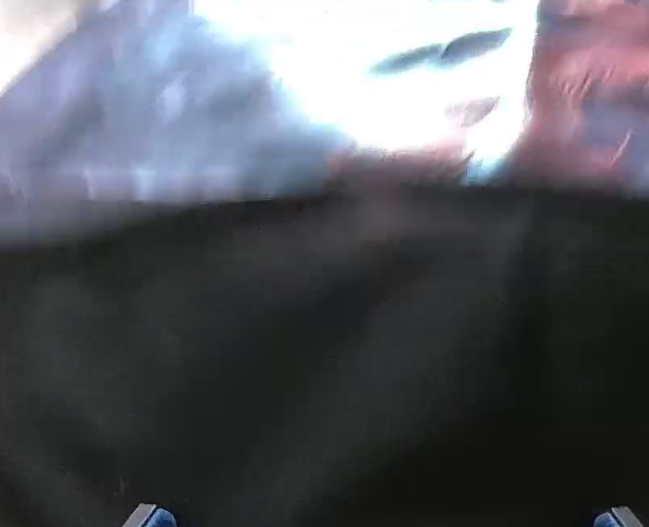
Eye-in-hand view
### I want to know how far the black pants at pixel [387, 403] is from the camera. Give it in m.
About 0.124 m

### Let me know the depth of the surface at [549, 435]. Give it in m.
About 0.111 m

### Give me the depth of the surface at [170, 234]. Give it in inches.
About 7.0 in

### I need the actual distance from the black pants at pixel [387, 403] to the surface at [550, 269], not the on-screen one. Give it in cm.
About 6.4 cm

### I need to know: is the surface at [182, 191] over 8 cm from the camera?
Yep

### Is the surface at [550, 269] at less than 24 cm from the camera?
Yep

